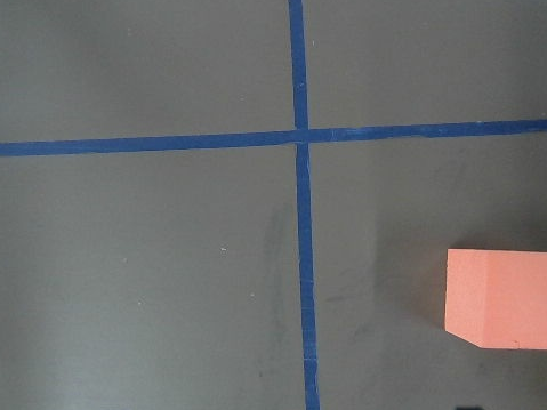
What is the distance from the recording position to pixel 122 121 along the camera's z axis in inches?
15.06

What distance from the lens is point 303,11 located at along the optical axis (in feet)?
1.291

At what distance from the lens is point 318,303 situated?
0.383 metres

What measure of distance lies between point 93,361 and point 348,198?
220mm

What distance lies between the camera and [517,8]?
15.80 inches

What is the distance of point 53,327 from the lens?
14.65 inches

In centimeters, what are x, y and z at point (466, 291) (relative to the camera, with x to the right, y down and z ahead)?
(12.6, 5.7, 35.1)

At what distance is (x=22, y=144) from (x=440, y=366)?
0.343 meters

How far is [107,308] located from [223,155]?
0.455 ft

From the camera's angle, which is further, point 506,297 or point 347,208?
point 347,208

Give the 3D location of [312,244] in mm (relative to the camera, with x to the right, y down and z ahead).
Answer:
(28, 29, 385)

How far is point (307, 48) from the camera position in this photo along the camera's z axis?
0.392 meters

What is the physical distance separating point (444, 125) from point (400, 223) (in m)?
0.078

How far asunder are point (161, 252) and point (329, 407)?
0.541ft

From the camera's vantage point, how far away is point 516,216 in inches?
15.49

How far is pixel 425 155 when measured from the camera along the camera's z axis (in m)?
0.392

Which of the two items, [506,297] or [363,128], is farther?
[363,128]

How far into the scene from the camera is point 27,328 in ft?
1.218

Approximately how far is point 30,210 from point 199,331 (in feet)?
0.493

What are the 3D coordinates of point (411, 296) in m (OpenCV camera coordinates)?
(0.100, 0.066, 0.387)
